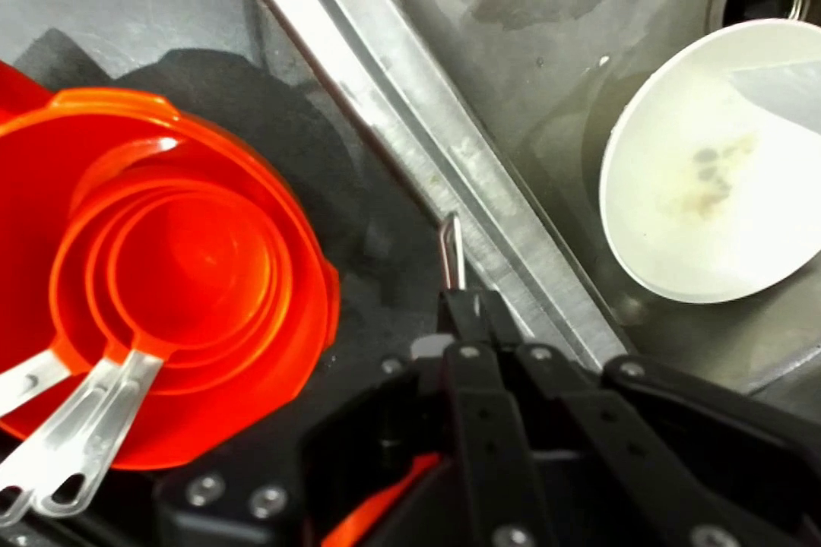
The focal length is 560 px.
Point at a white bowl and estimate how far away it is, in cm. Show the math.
Position in the image: (728, 191)
Edge pixels: (718, 31), (740, 296)
Size in pixels = √((740 − 718)² + (296 − 31)²) = 266 px
True size ≈ 17.3 cm
Depth = focal length × true size ÷ size in pixels = 560 × 17.3 ÷ 266 = 36.4 cm
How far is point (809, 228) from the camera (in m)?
0.37
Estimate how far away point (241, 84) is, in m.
0.24
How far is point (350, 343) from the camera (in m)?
0.31
